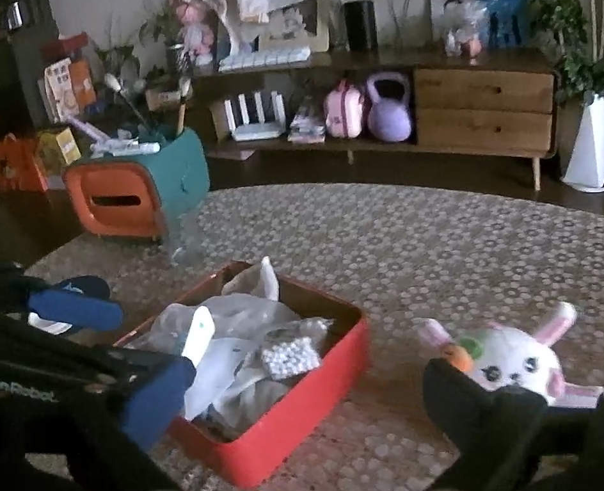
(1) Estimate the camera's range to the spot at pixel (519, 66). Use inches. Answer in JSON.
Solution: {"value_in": 57.9}
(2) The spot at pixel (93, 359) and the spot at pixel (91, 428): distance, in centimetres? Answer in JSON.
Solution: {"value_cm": 9.1}
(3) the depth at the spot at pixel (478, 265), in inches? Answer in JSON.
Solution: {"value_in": 22.1}
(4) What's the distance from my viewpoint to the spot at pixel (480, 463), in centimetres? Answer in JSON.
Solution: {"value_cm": 6.5}
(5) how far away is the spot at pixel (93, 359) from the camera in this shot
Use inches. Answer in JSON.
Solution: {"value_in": 6.2}
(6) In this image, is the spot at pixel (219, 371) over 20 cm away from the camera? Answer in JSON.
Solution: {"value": true}
